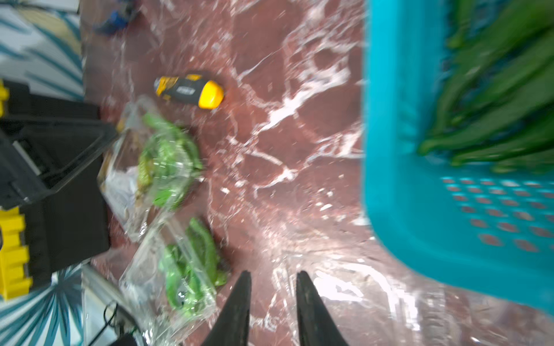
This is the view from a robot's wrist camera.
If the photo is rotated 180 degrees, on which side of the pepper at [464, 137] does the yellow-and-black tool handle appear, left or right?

right

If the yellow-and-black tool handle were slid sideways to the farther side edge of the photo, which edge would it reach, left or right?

right

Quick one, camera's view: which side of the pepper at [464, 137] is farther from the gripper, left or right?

right

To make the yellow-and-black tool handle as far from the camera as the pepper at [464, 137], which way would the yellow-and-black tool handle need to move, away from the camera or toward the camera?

toward the camera

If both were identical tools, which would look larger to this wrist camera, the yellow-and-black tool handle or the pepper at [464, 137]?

the pepper

